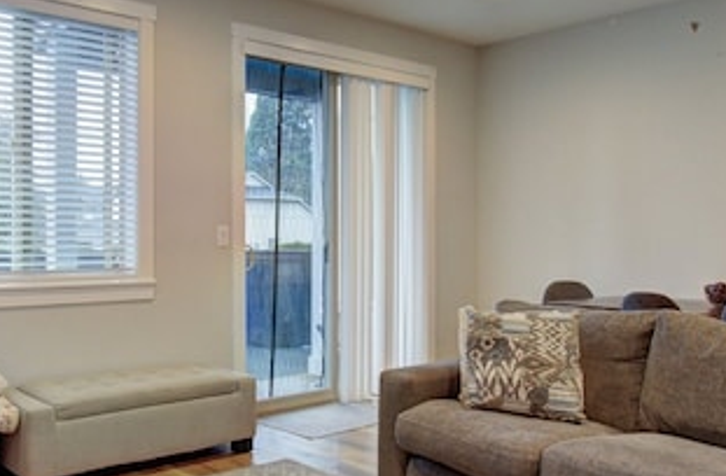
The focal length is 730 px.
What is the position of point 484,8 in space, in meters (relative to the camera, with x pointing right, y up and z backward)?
(0.79, 1.56, -5.14)

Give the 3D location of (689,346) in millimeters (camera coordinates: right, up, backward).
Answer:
(1131, -386, -2796)

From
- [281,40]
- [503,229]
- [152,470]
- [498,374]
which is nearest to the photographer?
[498,374]

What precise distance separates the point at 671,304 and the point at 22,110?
141 inches

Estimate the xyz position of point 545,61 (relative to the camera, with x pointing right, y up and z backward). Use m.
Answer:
(1.33, 1.33, -5.80)

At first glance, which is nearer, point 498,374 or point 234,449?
point 498,374

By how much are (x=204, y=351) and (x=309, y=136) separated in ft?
5.71

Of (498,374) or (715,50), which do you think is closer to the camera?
(498,374)

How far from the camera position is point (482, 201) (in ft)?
20.3

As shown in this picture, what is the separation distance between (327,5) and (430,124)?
1296 millimetres

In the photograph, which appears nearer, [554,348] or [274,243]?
[554,348]

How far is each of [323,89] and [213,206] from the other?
4.48ft

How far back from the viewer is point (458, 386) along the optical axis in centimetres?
320

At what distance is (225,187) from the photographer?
4.34m

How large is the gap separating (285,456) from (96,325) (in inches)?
48.9

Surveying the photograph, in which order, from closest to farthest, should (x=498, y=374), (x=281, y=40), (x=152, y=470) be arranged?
(x=498, y=374) < (x=152, y=470) < (x=281, y=40)

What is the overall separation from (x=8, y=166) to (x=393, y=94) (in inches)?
118

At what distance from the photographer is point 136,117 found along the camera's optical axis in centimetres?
389

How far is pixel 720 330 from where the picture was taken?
2.80 metres

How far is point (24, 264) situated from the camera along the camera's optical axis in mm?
3469

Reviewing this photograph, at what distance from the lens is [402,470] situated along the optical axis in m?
3.02

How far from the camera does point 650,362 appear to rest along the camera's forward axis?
2.92 meters

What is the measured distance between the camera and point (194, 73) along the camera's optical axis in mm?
4186
